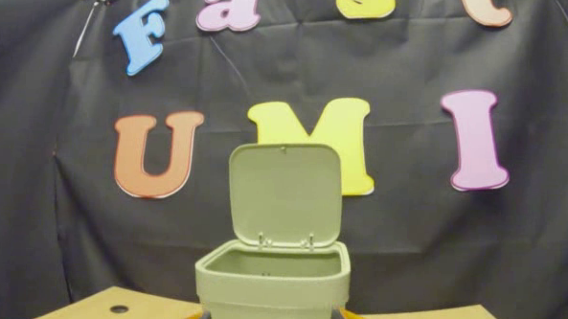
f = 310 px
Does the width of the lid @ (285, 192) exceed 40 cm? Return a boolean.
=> False
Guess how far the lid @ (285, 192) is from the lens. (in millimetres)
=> Approx. 522 mm
